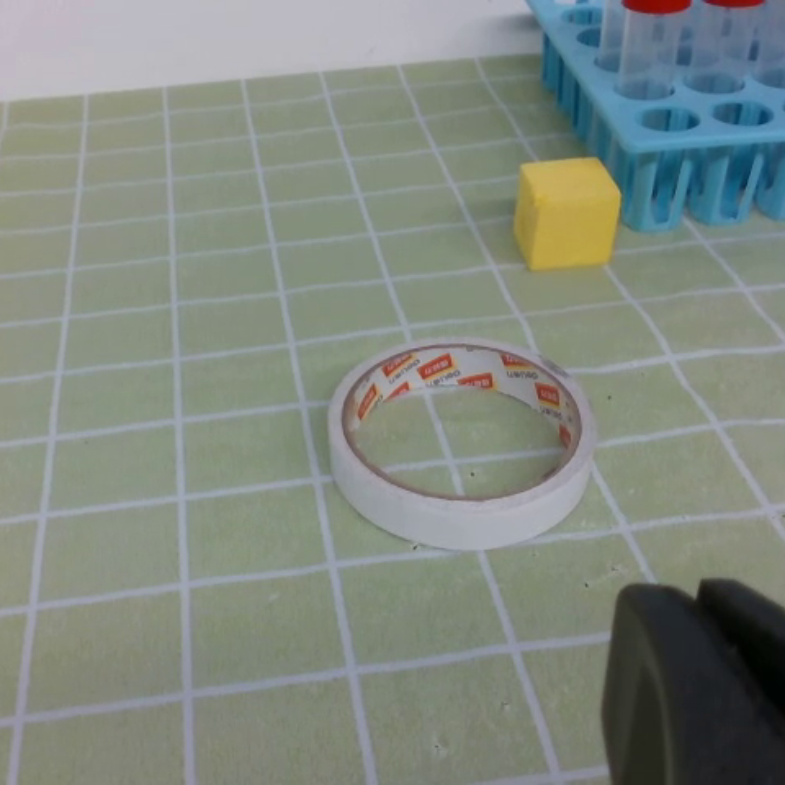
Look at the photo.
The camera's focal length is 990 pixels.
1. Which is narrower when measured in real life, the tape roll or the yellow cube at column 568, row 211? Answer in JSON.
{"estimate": "yellow cube"}
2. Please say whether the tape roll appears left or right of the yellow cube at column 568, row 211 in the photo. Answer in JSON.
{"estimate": "left"}
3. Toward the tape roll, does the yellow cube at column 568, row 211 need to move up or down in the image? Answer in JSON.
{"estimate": "down"}
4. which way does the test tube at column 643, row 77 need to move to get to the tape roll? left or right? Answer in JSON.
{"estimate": "left"}
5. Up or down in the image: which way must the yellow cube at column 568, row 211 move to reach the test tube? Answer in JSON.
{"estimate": "up"}
